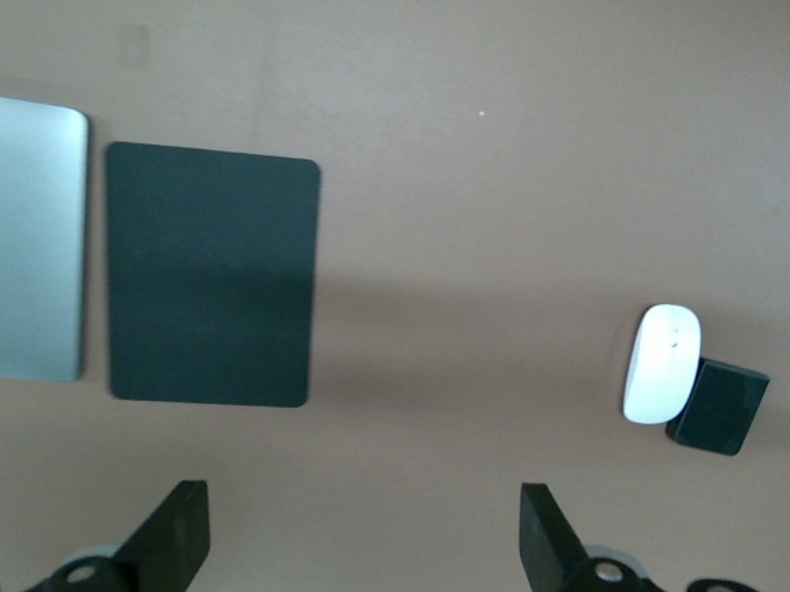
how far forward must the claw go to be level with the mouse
roughly 29.8 centimeters
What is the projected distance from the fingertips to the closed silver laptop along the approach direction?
roughly 23.8 centimeters
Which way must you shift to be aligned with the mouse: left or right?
right
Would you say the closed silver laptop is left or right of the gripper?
left
